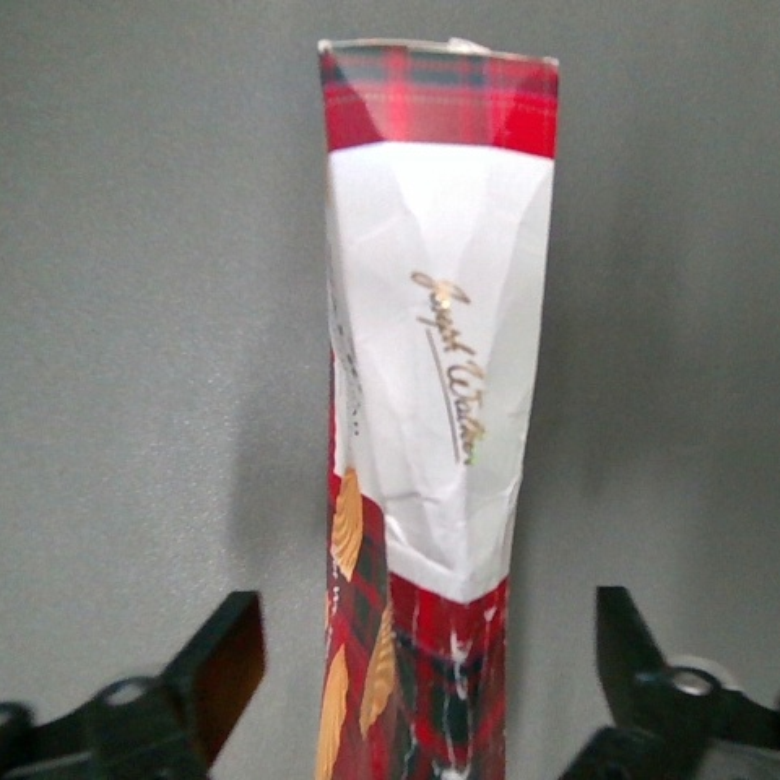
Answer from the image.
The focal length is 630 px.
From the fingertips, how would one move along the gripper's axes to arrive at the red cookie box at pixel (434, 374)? Right by 0.6 centimetres, up by 6.6 centimetres, back by 5.3 centimetres.
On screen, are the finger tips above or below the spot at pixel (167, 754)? Above.
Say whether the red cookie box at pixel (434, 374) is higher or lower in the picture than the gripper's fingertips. Higher.
